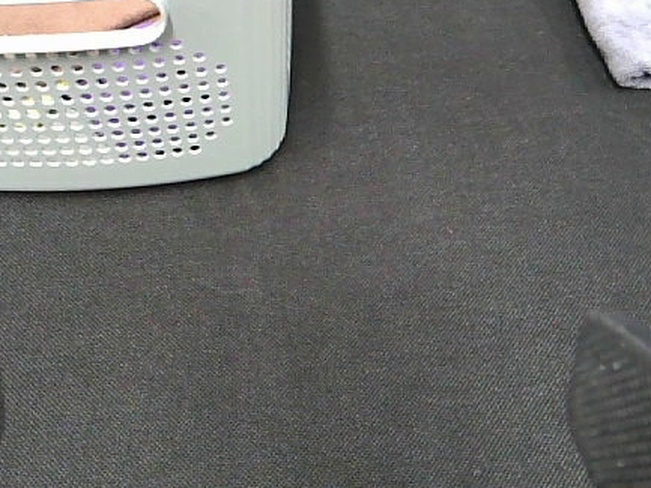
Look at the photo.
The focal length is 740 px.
Q: Compare the depth of the grey basket at pixel (107,71) and pixel (444,173). Which is farther?
A: The more distant is pixel (444,173).
Q: Compare the depth of pixel (423,204) and pixel (205,401). Which is farther?
A: The more distant is pixel (423,204).
Q: Compare the depth of pixel (423,107) and pixel (107,248). Which is farther?
A: The more distant is pixel (423,107).
Q: How far does the camera sit from pixel (336,221)?
A: I'd estimate 42.7 centimeters.
Q: Tell me the distance between the camera and pixel (366,268).
A: Maybe 41.0 centimeters.
Q: What's the straight distance from the grey basket at pixel (107,71) over to pixel (366,268)?
A: Just about 17.1 centimeters.
